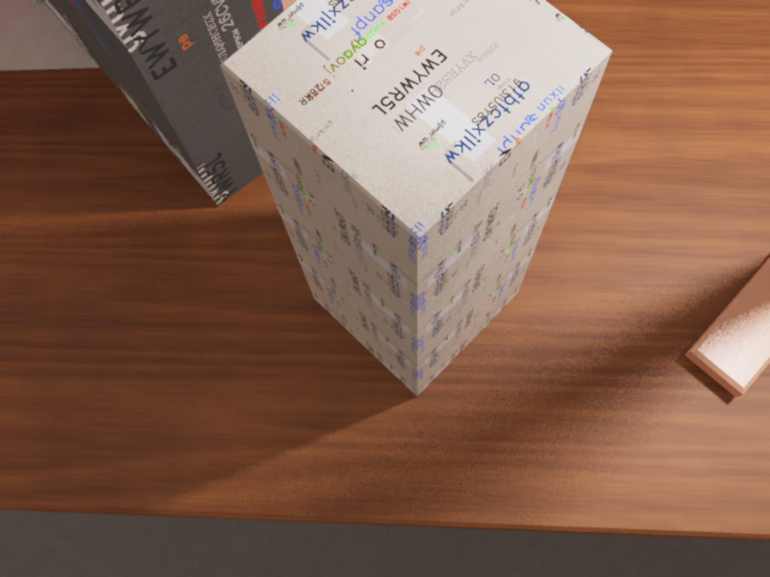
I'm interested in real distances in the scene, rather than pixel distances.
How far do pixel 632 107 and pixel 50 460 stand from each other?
1.138ft

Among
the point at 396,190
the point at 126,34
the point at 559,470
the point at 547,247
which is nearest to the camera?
the point at 396,190

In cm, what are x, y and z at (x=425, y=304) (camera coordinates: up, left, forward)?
(-0.5, -1.3, 25.0)

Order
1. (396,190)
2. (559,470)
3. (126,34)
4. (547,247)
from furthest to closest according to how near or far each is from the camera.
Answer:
(547,247) > (559,470) > (126,34) > (396,190)

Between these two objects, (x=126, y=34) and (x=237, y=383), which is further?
(x=237, y=383)

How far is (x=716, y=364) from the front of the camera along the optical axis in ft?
1.219

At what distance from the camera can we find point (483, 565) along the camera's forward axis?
114.1 centimetres

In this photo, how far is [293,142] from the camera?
0.210m

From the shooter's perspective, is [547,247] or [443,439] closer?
[443,439]

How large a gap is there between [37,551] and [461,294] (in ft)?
3.617

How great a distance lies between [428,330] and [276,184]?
7.4 centimetres

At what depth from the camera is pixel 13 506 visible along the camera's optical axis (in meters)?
0.377

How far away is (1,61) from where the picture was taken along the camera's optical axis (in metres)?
0.453

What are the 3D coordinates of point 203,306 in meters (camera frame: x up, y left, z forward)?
(-0.009, 0.092, 0.404)

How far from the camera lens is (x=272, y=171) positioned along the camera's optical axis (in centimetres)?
25.6

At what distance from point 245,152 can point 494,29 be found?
212 millimetres

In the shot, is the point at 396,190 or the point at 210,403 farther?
the point at 210,403

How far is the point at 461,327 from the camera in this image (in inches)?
13.28

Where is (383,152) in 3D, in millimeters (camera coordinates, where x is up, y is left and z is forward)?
(34, 0, 198)

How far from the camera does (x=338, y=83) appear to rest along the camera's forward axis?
20.5cm

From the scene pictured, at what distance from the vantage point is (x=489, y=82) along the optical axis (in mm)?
203

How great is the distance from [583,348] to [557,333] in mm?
14

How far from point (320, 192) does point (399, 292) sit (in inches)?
1.62
